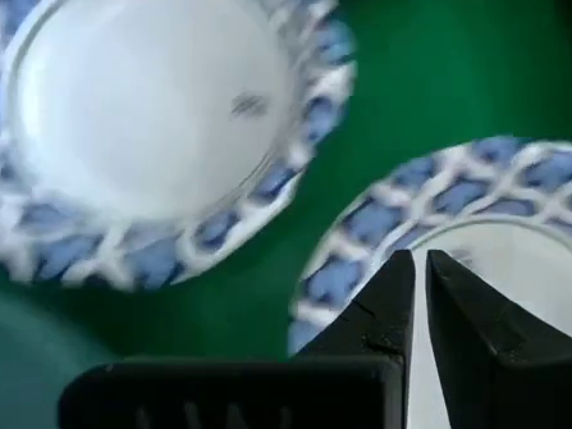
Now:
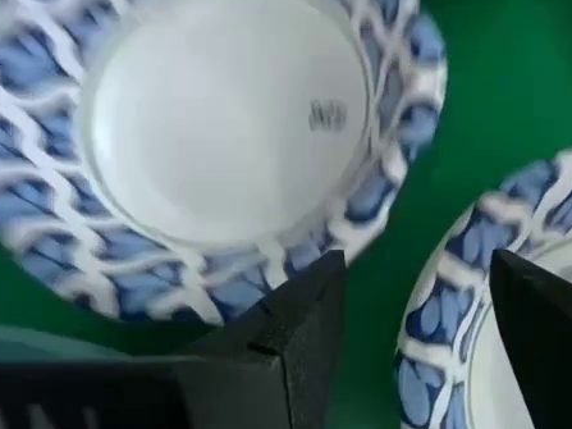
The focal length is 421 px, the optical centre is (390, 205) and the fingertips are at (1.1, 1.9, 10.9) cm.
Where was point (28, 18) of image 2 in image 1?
out of view
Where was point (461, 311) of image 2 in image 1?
[349, 280]
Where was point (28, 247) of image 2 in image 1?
out of view
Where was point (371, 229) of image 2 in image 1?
[273, 207]
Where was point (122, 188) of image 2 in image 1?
[45, 163]
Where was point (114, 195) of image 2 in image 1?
[38, 169]
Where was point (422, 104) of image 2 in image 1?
[326, 100]
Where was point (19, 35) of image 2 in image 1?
out of view
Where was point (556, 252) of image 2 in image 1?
[446, 234]
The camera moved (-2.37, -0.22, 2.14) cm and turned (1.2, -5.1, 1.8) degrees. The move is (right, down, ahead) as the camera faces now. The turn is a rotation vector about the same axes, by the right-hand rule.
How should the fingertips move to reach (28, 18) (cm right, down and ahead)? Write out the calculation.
In image 1: out of view, so can't triangulate
Depth ~ 17.0 cm
Right of the camera ~ -14.8 cm
Down from the camera ~ -7.7 cm
Offset = (right, down, depth) - fingertips = (-14.8, -7.7, 17.0) - (1.1, 1.9, 10.9) = (-15.9, -9.6, 6.1) cm
Between the fingers? no
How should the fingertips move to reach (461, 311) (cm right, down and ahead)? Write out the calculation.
In image 1: (349, 280)
Lens distortion: small
Without the rotation = (349, 280) rotated by (-1.2, 5.1, -1.8) degrees = (389, 289)
Parallax in x = 389 - 461 = -72 px
Pixels from centre = 389 - 390 = -1 px
Depth = (focal length * move right - pixels from centre * move ahead) / parallax = (421 * (-2.37) - (-1) * 2.14) / (-72) = (-997.77 - (-2.14)) / (-72) = -995.63 / (-72) = 13.8 cm
Right of the camera = (x - centre x) * depth / focal length = (461 - 390) * 13.8 / 421 = 2.3 cm
Down from the camera = (y - centre y) * depth / focal length = (311 - 205) * 13.8 / 421 = 3.5 cm
Offset = (right, down, depth) - fingertips = (2.3, 3.5, 13.8) - (1.1, 1.9, 10.9) = (1.2, 1.6, 2.9) cm
Between the fingers? no
